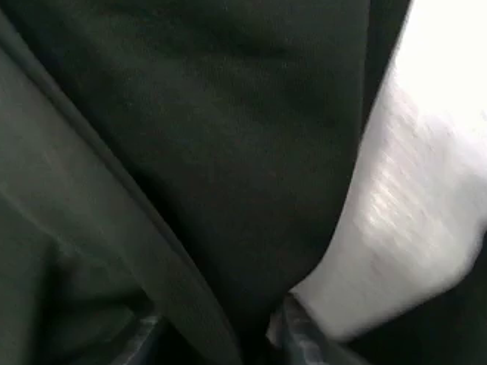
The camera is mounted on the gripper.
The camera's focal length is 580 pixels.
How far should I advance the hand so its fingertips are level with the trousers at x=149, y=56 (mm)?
Around 32mm to go.
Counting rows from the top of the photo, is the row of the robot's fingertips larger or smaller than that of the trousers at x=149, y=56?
The row number is larger for the robot's fingertips.
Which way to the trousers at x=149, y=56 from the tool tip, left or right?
Left, judging by the image.
